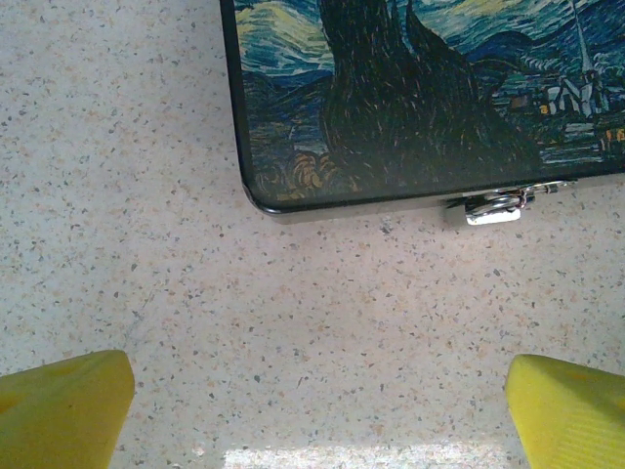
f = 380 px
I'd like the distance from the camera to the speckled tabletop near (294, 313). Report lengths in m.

0.223 m

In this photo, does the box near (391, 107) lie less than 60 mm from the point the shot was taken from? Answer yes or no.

no

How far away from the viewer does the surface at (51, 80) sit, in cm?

22.5 cm

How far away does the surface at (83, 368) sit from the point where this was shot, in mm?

79 mm

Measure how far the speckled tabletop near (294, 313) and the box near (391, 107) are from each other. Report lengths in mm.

130 mm

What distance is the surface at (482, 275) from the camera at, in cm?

22.8 cm

